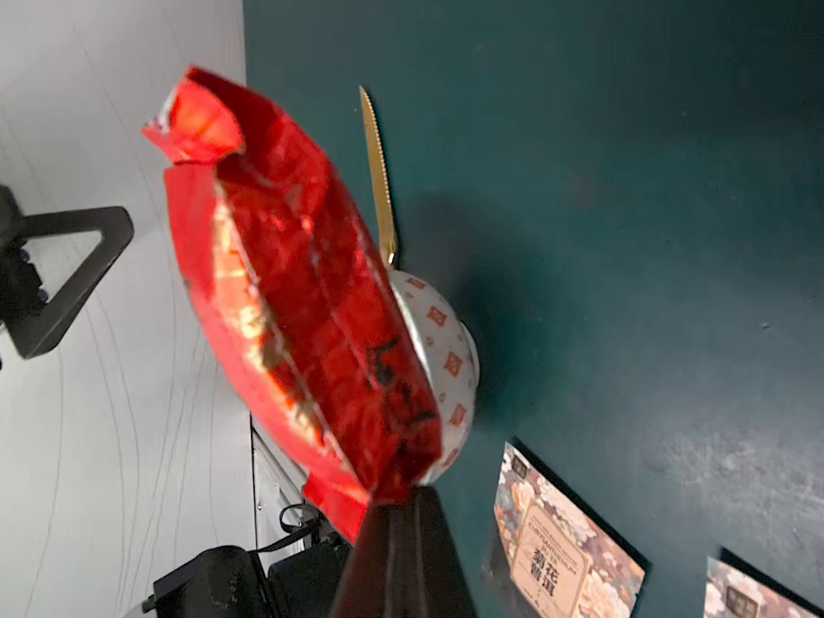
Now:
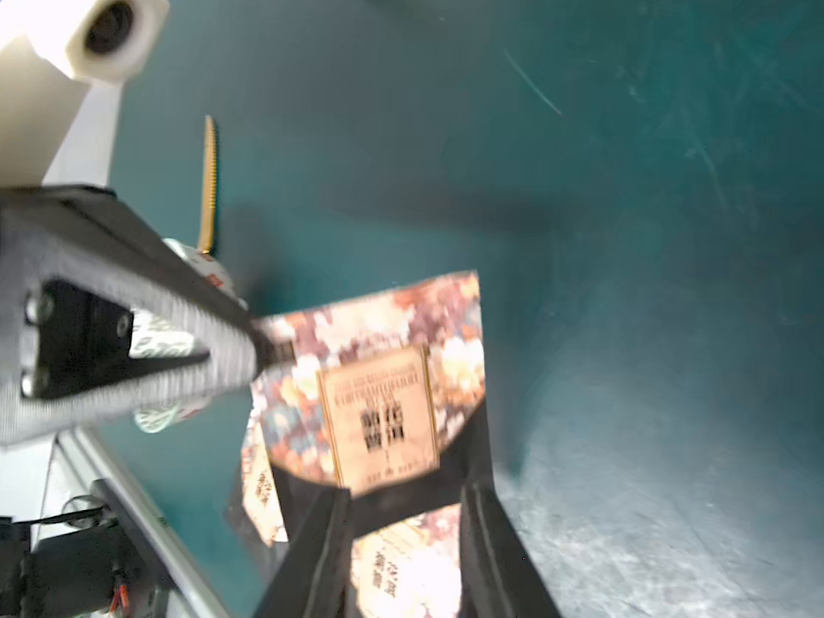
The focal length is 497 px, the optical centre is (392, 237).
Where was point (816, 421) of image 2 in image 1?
out of view
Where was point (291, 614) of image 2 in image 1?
on the gripper
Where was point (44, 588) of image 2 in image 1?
[288, 617]
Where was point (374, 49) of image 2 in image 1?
out of view
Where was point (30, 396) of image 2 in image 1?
out of view
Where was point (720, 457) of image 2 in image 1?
out of view
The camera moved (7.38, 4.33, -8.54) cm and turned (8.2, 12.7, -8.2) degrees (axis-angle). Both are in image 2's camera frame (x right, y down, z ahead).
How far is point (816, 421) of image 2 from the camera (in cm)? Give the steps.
Match in image 1: out of view, so can't triangulate
Depth ≈ 13.8 cm
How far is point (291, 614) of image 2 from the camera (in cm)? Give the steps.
Match in image 1: it moves with the camera, so can't triangulate
Depth ≈ 6.4 cm
